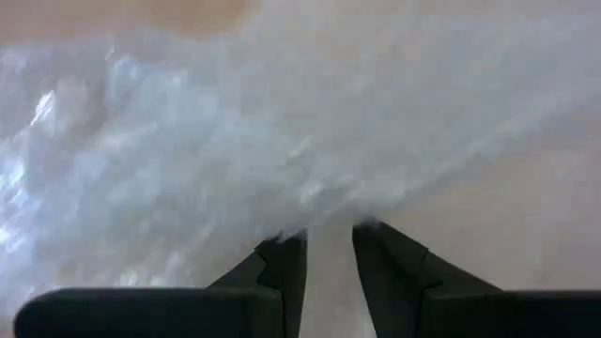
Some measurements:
I'd like the distance from the camera to the surface at <108, 284>. (in centimeters) Roughly is fine.
Answer: 12 centimeters
is the surface at <286, 293> nearer to camera compared to the surface at <312, 246>
Answer: Yes
Camera-wise, the surface at <407, 294> or the surface at <133, 174>, which is closer?
Answer: The surface at <407, 294>
How far away from the viewer does the surface at <48, 22> sit in centimeters? Roughly is fine.
Answer: 12 centimeters
i need the depth for the surface at <358, 247>
(in centimeters) Roughly is fine.
Answer: 10 centimeters
Estimate the distance that separates the surface at <108, 284> and the surface at <312, 246>. (in centimeters) Roughly is fine.
Answer: 9 centimeters
Can you estimate how far the surface at <286, 293> is from the surface at <133, 174> in centimeters? Roughly is fine.
Answer: 9 centimeters
